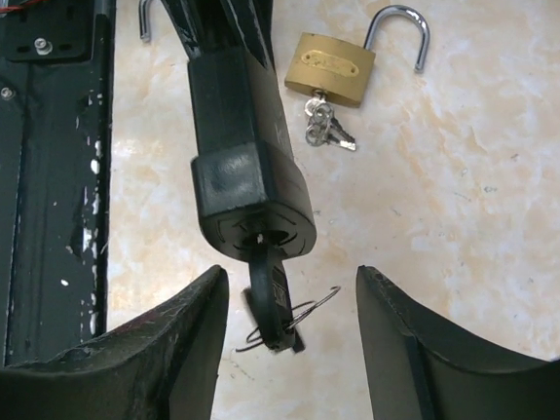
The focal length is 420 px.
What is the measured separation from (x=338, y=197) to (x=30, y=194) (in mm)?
246

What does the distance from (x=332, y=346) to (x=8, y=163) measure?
295 mm

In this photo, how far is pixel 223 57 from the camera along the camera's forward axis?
0.114 meters

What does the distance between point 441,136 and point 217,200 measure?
0.979 feet

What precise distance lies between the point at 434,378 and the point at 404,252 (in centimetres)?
27.4

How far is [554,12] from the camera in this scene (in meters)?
0.377

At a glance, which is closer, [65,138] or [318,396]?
[318,396]

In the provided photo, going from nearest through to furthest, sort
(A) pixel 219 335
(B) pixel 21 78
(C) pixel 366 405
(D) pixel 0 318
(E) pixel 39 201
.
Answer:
(A) pixel 219 335 < (C) pixel 366 405 < (D) pixel 0 318 < (E) pixel 39 201 < (B) pixel 21 78

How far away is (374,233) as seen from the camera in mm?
331

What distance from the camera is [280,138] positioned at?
0.114 metres

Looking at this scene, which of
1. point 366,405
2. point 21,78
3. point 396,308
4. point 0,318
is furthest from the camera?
point 21,78

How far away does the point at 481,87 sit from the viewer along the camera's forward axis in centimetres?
36.0

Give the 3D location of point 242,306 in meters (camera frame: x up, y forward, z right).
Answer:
(-0.073, 0.322, -0.028)

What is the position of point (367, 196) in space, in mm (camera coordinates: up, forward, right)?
(11, 339, 72)

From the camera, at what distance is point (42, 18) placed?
14.96 inches

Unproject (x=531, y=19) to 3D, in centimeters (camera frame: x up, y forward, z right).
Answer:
(17.7, 37.6, 23.3)

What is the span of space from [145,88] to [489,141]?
298 millimetres

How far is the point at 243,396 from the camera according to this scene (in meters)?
0.305

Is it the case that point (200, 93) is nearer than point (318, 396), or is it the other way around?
point (200, 93)

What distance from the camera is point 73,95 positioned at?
14.55 inches

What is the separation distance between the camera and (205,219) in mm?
100

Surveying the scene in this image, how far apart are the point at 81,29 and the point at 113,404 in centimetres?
39.7

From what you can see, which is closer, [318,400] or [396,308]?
[396,308]
